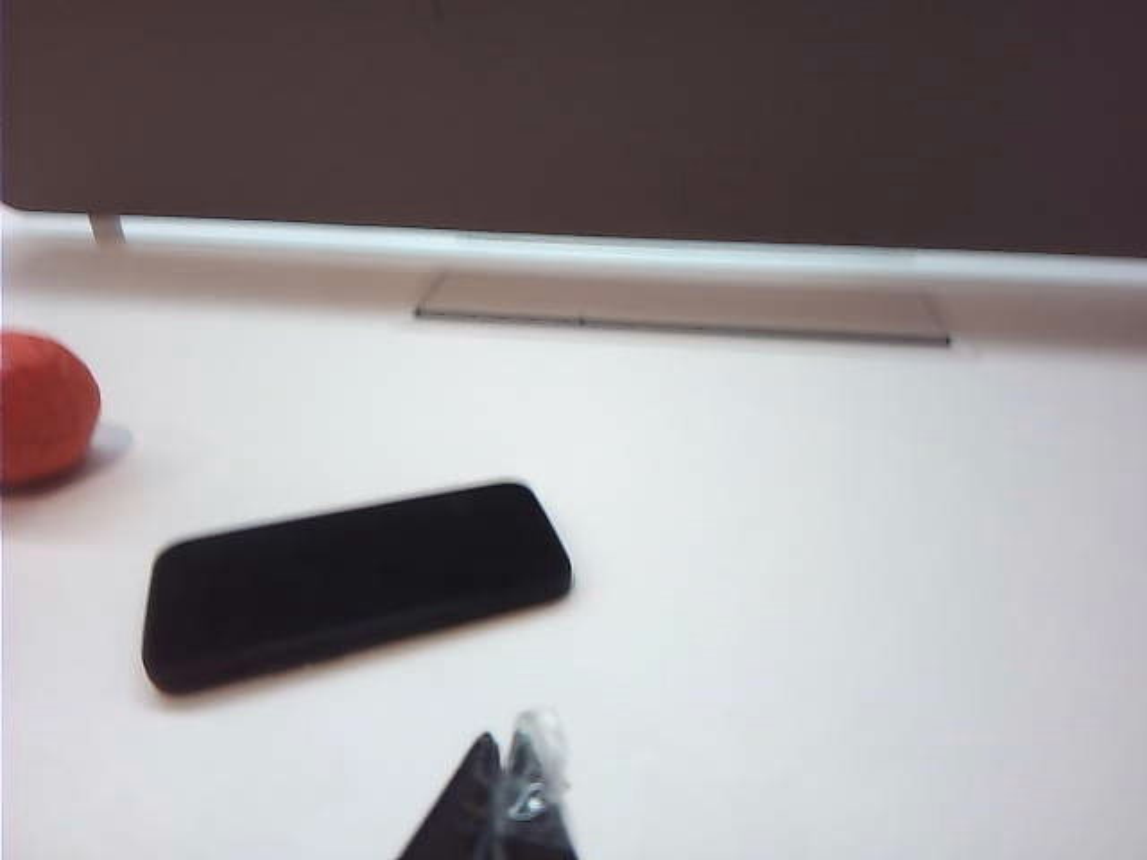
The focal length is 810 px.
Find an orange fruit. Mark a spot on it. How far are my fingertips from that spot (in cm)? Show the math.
Where the fingertips would meet: at (507, 744), depth ≈ 9.6 cm
Orange fruit: at (40, 409), depth ≈ 38.2 cm
Ahead = object depth − fingertip depth = 38.2 − 9.6 = 28.6 cm
Right of the fingertips ≈ -24.5 cm
Down from the fingertips ≈ -4.6 cm
Distance = √(ahead² + right² + down²) = √(28.6² + (-24.5)² + (-4.6)²) = 37.9 cm
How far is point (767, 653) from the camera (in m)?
0.31
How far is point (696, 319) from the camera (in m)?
0.58
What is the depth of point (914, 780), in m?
0.27
